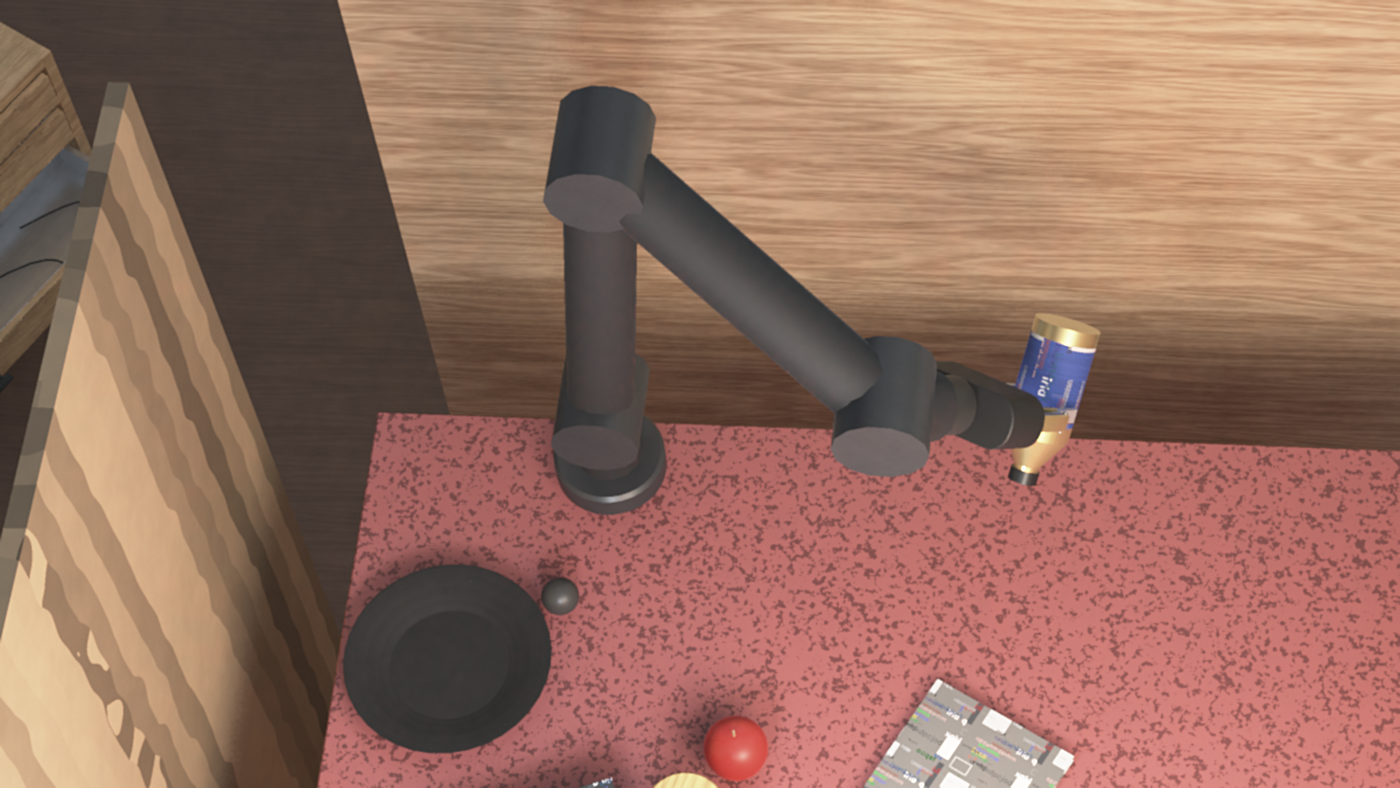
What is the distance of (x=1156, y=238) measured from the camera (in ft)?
10.361

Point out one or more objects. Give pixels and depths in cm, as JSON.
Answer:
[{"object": "plate", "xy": [447, 659], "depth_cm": 296.8}, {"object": "bottle", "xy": [1052, 383], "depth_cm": 282.9}]

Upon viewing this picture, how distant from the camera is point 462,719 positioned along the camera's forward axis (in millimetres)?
2930

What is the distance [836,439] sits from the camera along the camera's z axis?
2622 mm

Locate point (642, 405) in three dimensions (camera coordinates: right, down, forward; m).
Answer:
(-0.059, 0.012, 2.960)

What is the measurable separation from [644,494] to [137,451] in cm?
56.1

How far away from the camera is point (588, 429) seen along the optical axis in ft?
9.561

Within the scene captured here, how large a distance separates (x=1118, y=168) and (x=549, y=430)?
0.667m

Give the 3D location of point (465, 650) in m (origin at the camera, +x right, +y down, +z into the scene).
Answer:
(-0.241, 0.264, 2.972)

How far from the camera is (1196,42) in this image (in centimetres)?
286.2

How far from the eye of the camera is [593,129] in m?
2.555

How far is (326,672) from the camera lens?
3575 millimetres

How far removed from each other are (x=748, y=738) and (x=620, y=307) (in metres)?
0.448

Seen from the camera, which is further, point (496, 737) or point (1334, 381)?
point (1334, 381)

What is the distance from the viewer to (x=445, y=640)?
2979 mm

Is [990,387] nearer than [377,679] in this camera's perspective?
Yes

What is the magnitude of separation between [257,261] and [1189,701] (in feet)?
6.178

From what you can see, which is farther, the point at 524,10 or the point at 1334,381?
the point at 1334,381
